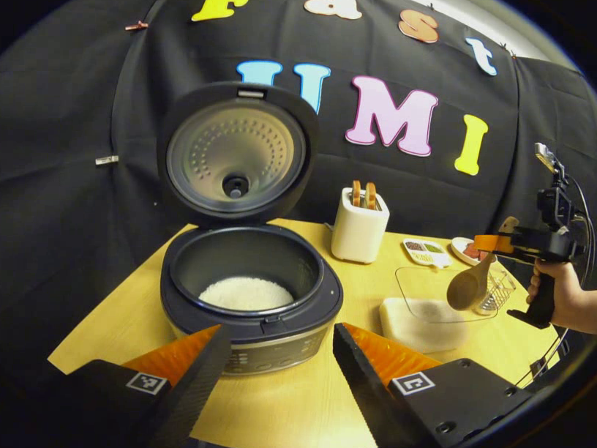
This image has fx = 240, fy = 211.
Prompt: Say whether the lid located at (x=238, y=151) is located less than 520 mm from the camera that shot this. Yes or no?
Response: yes

Prompt: how far is the lid located at (x=238, y=151) from the rice cooker located at (x=253, y=298) in real life
(Unit: millimeters)
Response: 269 mm

Prompt: What's the depth to the rice cooker located at (x=253, y=298) in millimeters?
Response: 373 mm

Prompt: I want to know how far the surface at (x=442, y=89) is from the surface at (x=298, y=129). (Unit: millimeters)
Response: 824 mm

